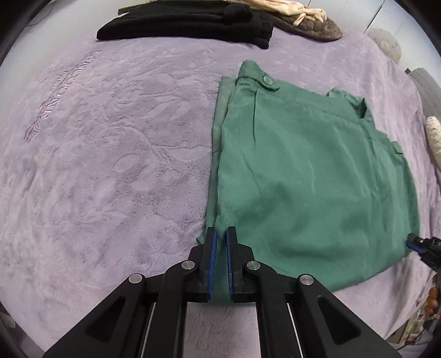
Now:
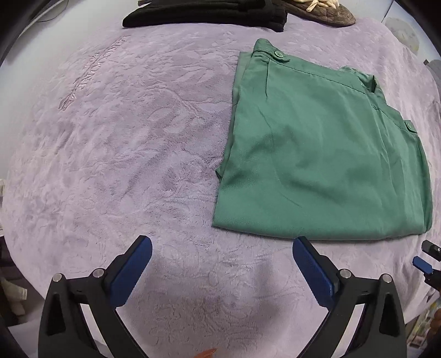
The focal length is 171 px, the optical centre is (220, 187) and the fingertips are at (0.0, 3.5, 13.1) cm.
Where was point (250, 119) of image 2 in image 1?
[234, 173]
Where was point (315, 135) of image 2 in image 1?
[307, 184]
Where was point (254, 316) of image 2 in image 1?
out of view
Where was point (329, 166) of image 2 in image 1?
[322, 221]
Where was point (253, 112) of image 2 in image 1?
[238, 163]
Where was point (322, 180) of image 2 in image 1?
[316, 241]
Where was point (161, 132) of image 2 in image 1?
[128, 189]
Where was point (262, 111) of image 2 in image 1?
[248, 160]
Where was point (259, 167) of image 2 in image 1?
[247, 235]
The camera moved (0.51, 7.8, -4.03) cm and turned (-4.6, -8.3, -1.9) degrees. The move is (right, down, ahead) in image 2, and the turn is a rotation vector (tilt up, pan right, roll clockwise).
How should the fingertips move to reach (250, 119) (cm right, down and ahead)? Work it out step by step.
In image 1: (234, 173)
Lens distortion: too large to triangulate
Estimated depth ≈ 25.0 cm
Right of the camera ≈ 4.7 cm
Down from the camera ≈ -10.7 cm
Offset = (right, down, depth) − fingertips = (4.7, -10.7, 25.0) − (0.0, 3.5, 13.1) = (4.7, -14.2, 11.9) cm
Would the fingertips close on that exact spot? no
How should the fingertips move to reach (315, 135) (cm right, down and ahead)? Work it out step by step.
In image 1: (307, 184)
Lens distortion: too large to triangulate
Estimated depth ≈ 26.1 cm
Right of the camera ≈ 17.0 cm
Down from the camera ≈ -9.3 cm
Offset = (right, down, depth) − fingertips = (17.0, -9.3, 26.1) − (0.0, 3.5, 13.1) = (17.0, -12.8, 13.0) cm
Would the fingertips close on that exact spot? no
